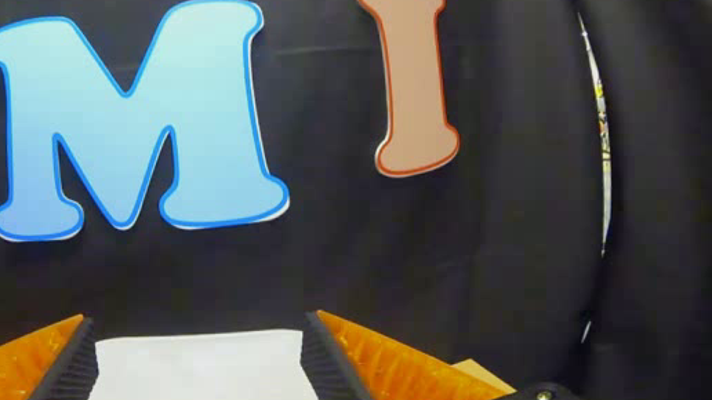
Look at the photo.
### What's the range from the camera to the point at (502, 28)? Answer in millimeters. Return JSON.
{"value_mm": 617}

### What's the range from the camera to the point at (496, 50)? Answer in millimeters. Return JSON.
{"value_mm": 619}

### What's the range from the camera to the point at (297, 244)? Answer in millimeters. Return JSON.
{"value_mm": 538}

